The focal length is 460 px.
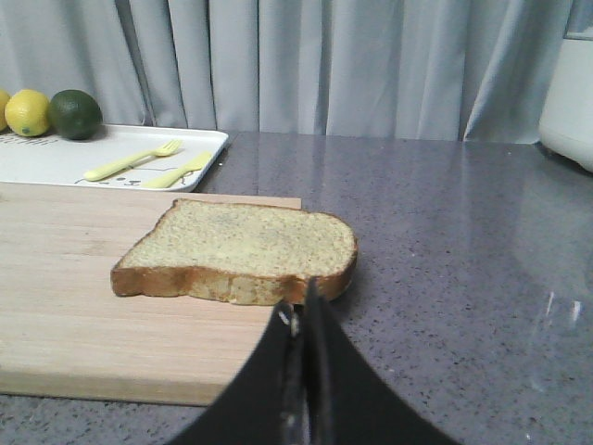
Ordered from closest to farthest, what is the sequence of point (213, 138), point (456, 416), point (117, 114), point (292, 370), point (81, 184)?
1. point (292, 370)
2. point (456, 416)
3. point (81, 184)
4. point (213, 138)
5. point (117, 114)

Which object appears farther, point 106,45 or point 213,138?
point 106,45

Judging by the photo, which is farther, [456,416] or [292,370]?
[456,416]

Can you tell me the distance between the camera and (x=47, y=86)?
2.475 feet

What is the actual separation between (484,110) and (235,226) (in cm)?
55.3

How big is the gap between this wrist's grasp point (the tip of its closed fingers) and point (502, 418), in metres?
0.154

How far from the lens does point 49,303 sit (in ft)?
0.858

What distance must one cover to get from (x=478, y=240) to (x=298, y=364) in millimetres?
352

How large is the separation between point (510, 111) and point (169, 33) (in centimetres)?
55.8

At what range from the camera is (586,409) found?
22.5 cm

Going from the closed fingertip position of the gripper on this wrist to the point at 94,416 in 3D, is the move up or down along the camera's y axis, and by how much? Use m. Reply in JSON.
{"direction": "down", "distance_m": 0.061}

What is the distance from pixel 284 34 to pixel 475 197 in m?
0.386

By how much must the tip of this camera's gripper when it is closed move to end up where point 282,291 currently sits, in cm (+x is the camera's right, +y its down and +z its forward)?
(-1.0, 1.4, 14.8)

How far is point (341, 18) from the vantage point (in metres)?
0.677

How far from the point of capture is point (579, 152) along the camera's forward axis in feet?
1.881

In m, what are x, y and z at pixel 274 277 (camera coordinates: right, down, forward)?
(-0.011, 0.038, 0.261)

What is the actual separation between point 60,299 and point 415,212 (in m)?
0.326

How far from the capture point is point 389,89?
2.409ft

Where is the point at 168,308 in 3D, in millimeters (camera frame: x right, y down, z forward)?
(-72, 55, 262)

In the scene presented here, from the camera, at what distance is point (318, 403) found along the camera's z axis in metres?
0.076

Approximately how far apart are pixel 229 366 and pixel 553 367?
0.580 ft

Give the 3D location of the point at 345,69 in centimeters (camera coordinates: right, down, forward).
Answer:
(8.0, -22.1, 71.1)

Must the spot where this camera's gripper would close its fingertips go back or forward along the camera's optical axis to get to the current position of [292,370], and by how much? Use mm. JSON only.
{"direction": "back", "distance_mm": 34}

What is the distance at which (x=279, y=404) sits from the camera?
0.071 meters

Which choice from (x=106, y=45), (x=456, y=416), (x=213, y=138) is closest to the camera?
(x=456, y=416)

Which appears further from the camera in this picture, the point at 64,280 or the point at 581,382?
the point at 64,280

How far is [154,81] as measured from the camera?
74.0cm
